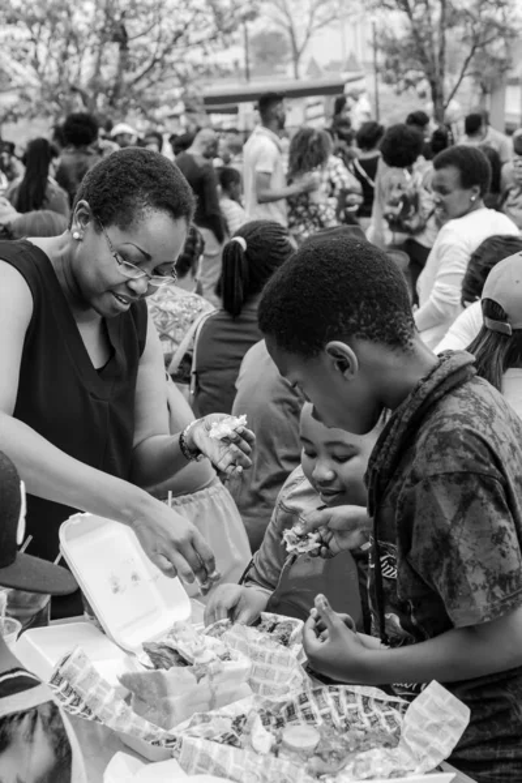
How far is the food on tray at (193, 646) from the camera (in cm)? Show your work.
Edges: (144, 653), (226, 644)
Real size: about 17.1 cm
Size in the image = sqrt((226 - 144)^2 + (653 - 644)^2) = 82 px
Focal length: about 1070 px
Depth = focal length * real size / size in the image = 1070 * 17.1 / 82 = 223.1 cm
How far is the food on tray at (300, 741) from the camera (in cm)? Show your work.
Edges: (281, 740), (320, 740)
Real size: about 7.0 cm
Size in the image = 320 - 281 = 39 px
Depth = focal length * real size / size in the image = 1070 * 7.0 / 39 = 192.1 cm
